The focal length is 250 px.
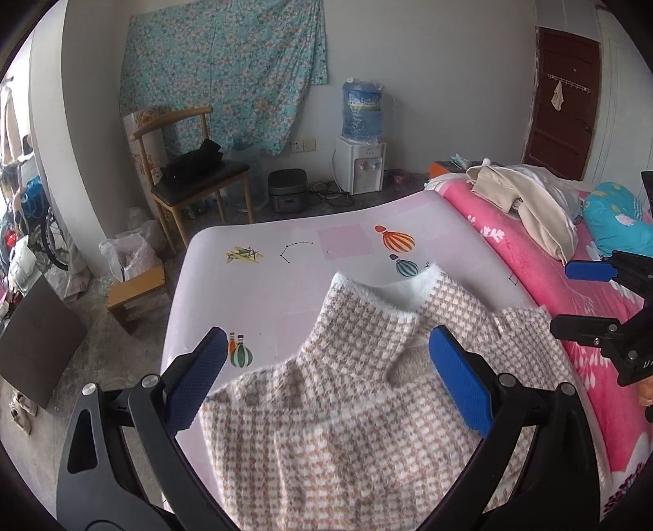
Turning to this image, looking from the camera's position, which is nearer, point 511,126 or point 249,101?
point 249,101

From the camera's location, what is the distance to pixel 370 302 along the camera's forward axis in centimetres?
30.8

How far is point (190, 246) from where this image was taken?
0.46 meters

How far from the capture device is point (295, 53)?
1141 millimetres

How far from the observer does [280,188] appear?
4.383 ft

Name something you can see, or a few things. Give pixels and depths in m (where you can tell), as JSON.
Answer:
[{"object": "low stool", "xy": [135, 294], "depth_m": 0.734}, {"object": "wooden chair", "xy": [205, 188], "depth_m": 0.890}, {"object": "water dispenser", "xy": [361, 163]}, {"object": "pale mat", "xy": [265, 286], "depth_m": 0.386}, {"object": "beige-and-white houndstooth garment", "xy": [339, 409], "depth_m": 0.217}, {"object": "pink flowered blanket", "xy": [543, 278], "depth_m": 0.335}]

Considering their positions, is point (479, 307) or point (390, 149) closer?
point (479, 307)

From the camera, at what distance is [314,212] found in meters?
1.49

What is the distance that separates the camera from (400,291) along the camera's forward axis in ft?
1.20

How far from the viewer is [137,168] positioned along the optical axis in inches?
42.32

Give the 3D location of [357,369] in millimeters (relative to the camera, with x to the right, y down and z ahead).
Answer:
(32, 121, 260)

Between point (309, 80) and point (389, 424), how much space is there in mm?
1695

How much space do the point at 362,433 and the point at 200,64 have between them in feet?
5.78

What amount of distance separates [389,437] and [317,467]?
7.4 centimetres

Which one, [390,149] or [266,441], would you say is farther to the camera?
[390,149]

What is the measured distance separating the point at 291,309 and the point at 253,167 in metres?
1.35

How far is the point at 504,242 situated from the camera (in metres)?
0.42

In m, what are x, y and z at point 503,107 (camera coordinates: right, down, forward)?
(1.722, -1.516, 1.675)
